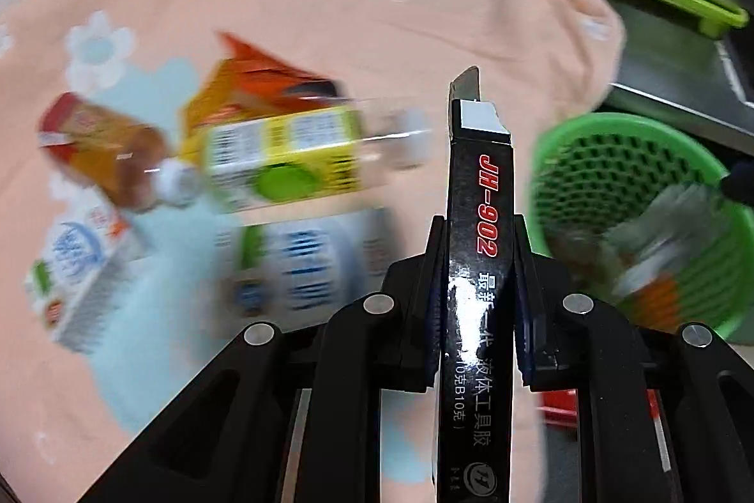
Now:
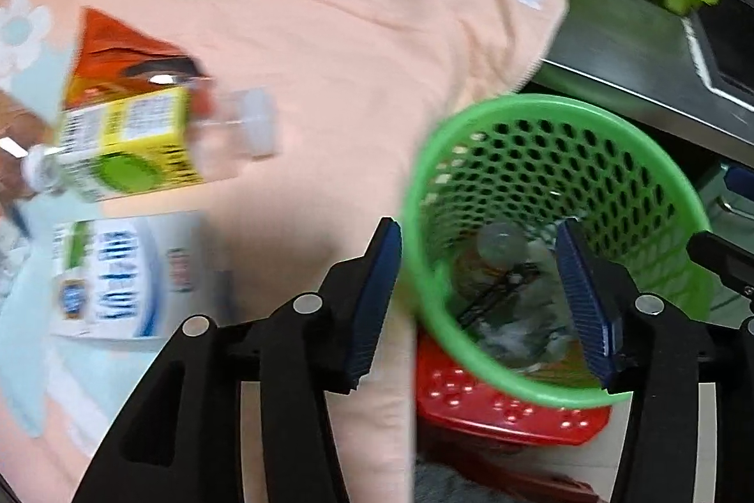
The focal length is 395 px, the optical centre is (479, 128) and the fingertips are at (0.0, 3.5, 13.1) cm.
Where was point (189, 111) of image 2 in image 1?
[360, 126]
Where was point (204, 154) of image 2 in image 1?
[365, 164]
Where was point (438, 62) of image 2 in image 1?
[539, 88]
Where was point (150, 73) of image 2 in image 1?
[297, 93]
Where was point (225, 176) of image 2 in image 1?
[378, 184]
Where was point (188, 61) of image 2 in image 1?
[327, 84]
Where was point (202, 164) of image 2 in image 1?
[362, 173]
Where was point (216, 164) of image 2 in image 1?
[373, 173]
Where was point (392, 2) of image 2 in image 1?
[488, 35]
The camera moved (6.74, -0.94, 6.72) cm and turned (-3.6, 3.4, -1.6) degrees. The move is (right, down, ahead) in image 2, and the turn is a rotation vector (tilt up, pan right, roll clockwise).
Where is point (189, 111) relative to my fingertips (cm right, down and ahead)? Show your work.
In image 1: (360, 126)
Lens distortion: too large to triangulate
Depth by eye ≈ 17.4 cm
Right of the camera ≈ -15.9 cm
Down from the camera ≈ -0.9 cm
Offset = (right, down, depth) − fingertips = (-15.9, -0.9, 17.4) − (0.0, 3.5, 13.1) = (-15.9, -4.4, 4.3) cm
If I closed now, would that point be between the fingertips? no
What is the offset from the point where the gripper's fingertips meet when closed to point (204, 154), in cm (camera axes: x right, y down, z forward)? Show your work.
In image 1: (365, 164)
Lens distortion: too large to triangulate
Depth by eye ≈ 18.9 cm
Right of the camera ≈ -16.0 cm
Down from the camera ≈ 1.6 cm
Offset = (right, down, depth) − fingertips = (-16.0, 1.6, 18.9) − (0.0, 3.5, 13.1) = (-16.0, -1.9, 5.8) cm
If I closed now, would that point be between the fingertips? no
